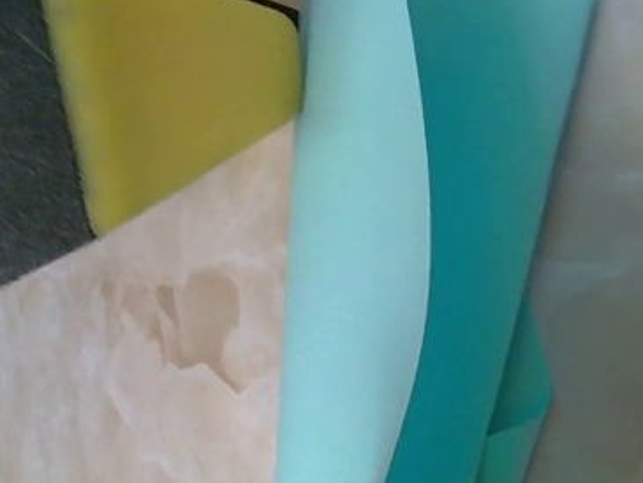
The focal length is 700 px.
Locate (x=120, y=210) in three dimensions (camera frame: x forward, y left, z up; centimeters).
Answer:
(9.3, 2.6, 0.4)

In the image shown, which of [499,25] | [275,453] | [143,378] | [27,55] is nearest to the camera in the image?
[27,55]

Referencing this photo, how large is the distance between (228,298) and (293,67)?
0.070 metres

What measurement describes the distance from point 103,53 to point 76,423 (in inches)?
6.83

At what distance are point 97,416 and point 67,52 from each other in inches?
6.19

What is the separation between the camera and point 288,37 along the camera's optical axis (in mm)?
109

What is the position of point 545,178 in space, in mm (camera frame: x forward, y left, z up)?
(100, -32, 9)

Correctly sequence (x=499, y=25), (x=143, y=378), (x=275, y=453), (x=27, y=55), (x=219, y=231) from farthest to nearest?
(x=143, y=378) > (x=219, y=231) > (x=275, y=453) > (x=499, y=25) > (x=27, y=55)

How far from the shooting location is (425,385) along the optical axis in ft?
0.343

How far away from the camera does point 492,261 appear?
10.4 centimetres

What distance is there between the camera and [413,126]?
0.094 m

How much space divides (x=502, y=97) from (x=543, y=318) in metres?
0.033

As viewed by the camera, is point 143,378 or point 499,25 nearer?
point 499,25

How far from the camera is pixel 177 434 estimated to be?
180 mm

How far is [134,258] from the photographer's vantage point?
203 millimetres

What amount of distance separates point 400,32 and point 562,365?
0.170 ft

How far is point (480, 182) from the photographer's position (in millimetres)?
106

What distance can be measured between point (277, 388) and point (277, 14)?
3.04 inches

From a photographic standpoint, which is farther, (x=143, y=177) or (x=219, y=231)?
(x=219, y=231)

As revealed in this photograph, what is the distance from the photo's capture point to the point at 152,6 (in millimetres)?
91

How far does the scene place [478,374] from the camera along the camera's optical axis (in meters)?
0.102

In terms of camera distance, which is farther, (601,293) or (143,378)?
(143,378)

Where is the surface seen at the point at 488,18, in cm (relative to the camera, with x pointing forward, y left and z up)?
(10.8, -2.6, 3.4)
